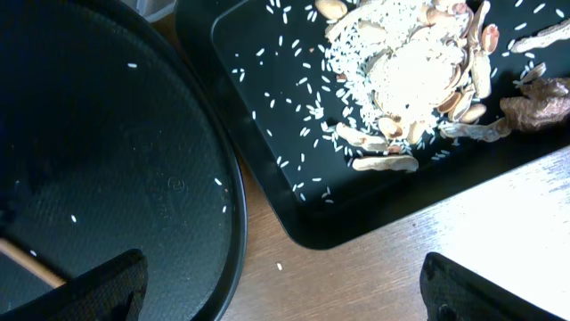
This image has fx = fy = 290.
the black rectangular tray at (226, 28) left-right relation to gripper = left
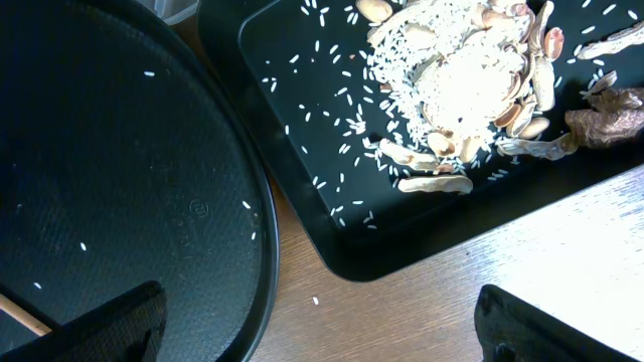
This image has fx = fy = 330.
the black rectangular tray at (426, 221) left-right relation to gripper = right
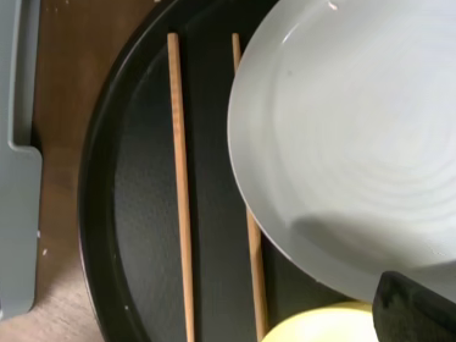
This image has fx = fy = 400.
the round tray at (216, 6) left-right relation to gripper = right
